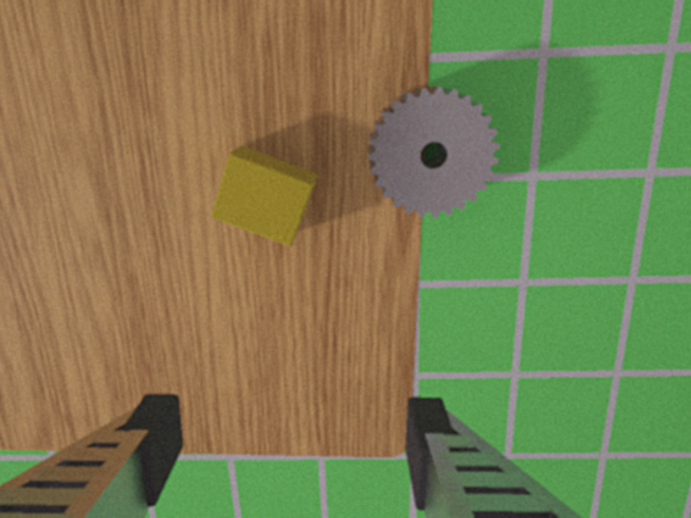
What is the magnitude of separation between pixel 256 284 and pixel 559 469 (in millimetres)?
178

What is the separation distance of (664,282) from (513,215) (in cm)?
7.4

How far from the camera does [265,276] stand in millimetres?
227

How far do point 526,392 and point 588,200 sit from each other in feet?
0.308

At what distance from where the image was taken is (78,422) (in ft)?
0.840

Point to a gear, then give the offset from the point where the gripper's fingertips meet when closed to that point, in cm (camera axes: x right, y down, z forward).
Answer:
(446,166), offset (4.8, -6.8, 7.6)

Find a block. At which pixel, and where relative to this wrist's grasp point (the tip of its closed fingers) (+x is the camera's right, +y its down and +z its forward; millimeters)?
(264, 194), offset (-20, -59, 84)

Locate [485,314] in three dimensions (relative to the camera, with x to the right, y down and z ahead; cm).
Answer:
(6.3, 2.5, 23.1)

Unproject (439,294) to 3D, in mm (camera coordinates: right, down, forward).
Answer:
(42, 16, 228)

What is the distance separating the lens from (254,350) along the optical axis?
240 millimetres

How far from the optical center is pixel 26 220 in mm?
221

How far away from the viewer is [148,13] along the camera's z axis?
0.192m

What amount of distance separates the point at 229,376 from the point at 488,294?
0.127 m

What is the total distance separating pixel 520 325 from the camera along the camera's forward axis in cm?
23.3

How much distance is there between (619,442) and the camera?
252mm

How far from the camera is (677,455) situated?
25.4 centimetres
